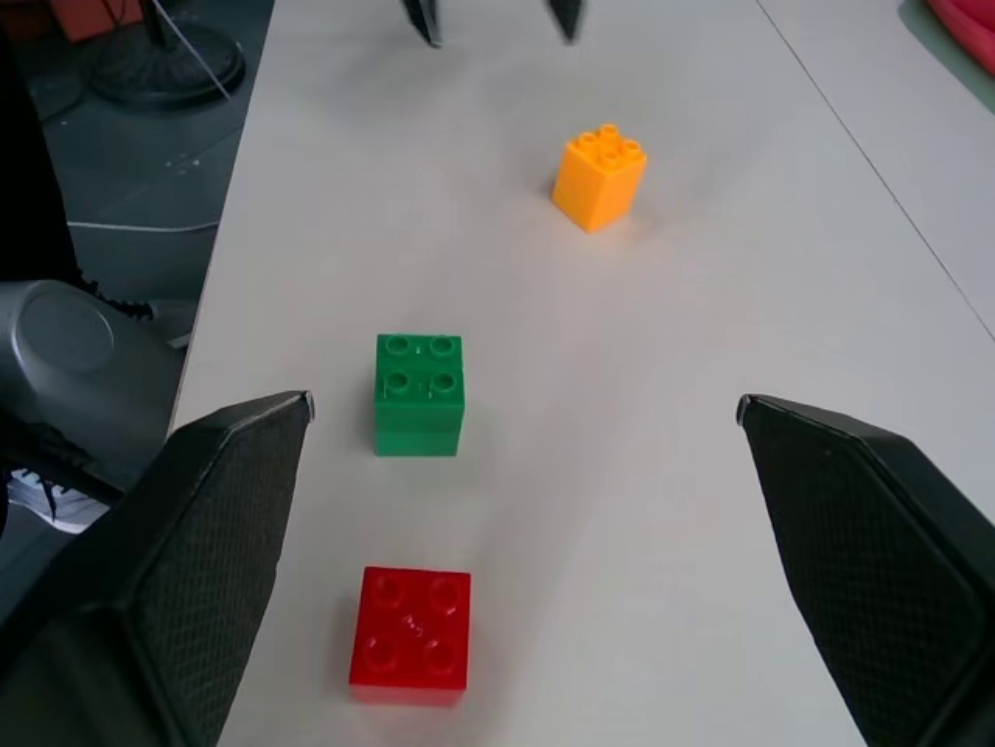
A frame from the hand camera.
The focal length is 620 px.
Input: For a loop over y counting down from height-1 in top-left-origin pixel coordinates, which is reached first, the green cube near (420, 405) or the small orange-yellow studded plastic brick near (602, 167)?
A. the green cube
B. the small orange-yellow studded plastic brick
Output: A.
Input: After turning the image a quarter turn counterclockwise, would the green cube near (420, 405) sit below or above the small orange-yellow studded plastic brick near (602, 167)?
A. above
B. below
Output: B.
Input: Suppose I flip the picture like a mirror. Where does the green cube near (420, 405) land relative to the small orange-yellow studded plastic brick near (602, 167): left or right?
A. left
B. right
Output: B.
